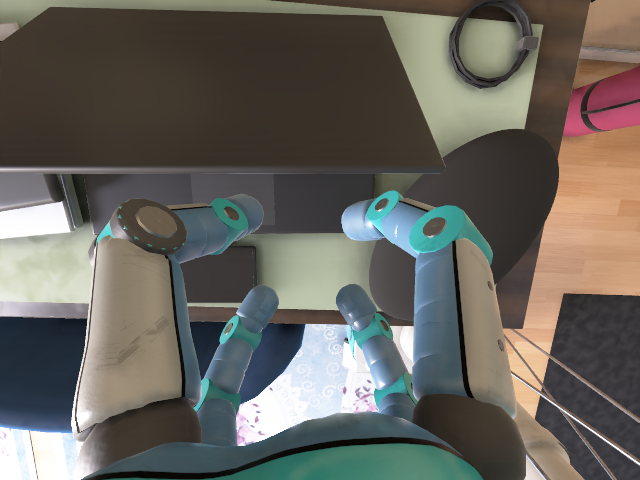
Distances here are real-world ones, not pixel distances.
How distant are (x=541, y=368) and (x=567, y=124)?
1.047 metres

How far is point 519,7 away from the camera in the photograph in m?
0.289

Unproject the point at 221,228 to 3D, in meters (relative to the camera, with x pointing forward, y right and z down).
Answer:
(0.082, -0.029, -0.003)

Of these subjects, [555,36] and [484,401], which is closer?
[484,401]

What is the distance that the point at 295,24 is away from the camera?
0.257 meters

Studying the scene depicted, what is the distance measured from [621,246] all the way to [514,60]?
1383mm

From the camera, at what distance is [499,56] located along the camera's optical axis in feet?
1.004

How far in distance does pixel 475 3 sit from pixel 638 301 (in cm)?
163.5

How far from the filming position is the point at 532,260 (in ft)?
1.170

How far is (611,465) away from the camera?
4.570 ft

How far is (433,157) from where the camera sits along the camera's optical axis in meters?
0.157

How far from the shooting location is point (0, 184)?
0.275 m

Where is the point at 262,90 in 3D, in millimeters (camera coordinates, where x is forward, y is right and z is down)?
(191, -40, -103)

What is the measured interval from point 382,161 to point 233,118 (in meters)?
0.096

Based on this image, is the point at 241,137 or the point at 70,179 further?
the point at 70,179

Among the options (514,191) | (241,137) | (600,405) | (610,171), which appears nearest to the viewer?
(241,137)

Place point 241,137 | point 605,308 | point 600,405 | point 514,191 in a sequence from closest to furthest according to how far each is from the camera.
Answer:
point 241,137
point 514,191
point 605,308
point 600,405

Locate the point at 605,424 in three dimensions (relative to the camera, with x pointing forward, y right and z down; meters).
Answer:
(1.342, 1.381, 0.893)

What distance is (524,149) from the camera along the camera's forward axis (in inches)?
10.62

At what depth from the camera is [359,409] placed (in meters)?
1.257

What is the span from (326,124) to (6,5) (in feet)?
1.212

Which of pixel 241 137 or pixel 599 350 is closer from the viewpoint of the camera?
pixel 241 137

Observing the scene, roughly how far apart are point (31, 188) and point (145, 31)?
19.2 centimetres
